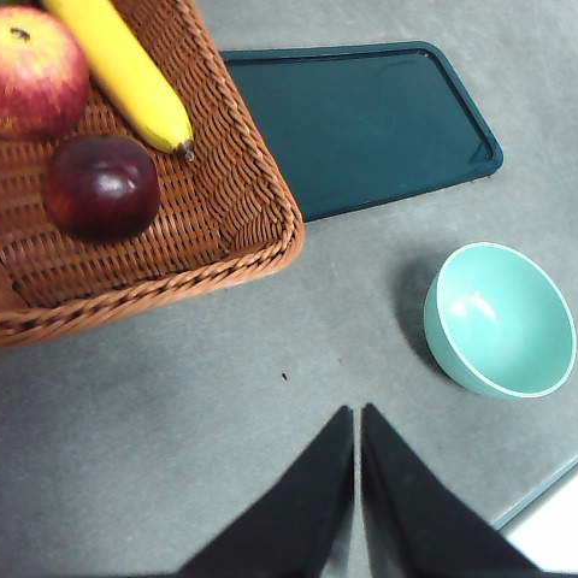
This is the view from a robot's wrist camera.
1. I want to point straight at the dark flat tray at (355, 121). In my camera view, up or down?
Up
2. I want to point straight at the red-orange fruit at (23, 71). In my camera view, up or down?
Up
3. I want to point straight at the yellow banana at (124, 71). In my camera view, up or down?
Up
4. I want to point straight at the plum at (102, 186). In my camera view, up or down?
Up
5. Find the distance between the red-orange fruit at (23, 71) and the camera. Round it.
0.30 m
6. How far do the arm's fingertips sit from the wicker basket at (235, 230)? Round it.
0.27 m
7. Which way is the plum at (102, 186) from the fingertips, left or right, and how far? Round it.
0.14 m left
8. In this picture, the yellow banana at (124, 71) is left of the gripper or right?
Left
